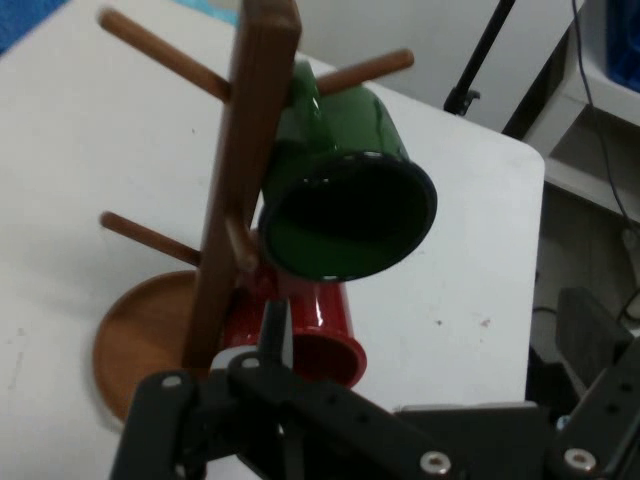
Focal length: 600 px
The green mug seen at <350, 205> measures 85 mm across.
